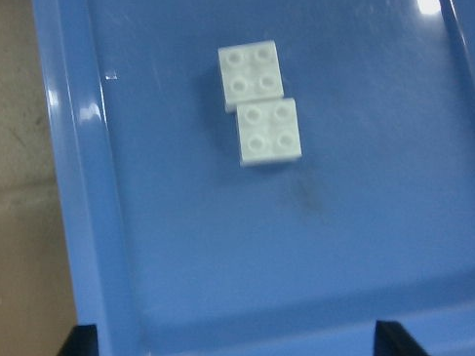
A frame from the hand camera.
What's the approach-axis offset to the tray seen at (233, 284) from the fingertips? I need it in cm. About 9.2 centimeters.
